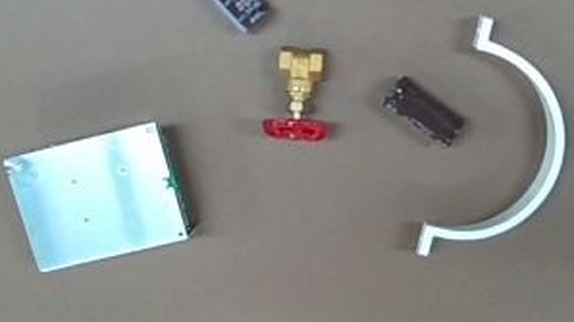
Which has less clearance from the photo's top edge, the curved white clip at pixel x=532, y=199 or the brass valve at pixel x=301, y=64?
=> the brass valve
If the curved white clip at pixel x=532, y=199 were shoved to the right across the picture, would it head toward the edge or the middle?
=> the edge
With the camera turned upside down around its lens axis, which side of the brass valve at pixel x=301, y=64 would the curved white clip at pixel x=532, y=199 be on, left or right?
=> left
